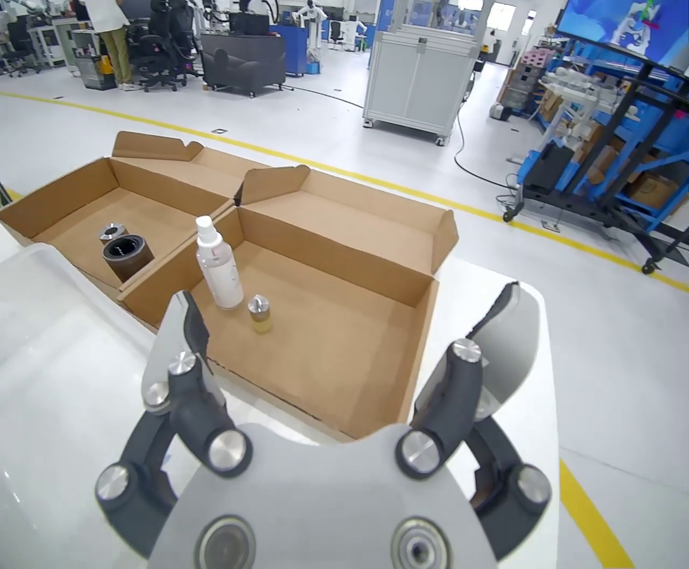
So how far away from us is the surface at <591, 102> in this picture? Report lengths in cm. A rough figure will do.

136 cm, roughly.

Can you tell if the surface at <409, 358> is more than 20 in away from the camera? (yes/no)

No.

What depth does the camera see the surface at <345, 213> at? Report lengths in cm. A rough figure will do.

Somewhere near 50 cm.

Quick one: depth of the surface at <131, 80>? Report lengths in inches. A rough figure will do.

113 in or so.

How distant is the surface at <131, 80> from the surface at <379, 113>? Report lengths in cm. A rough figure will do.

About 301 cm.

